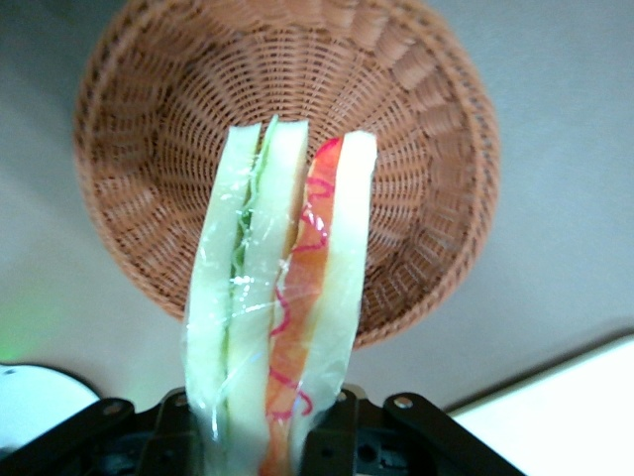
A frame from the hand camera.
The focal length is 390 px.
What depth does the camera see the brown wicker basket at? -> 10.6 inches
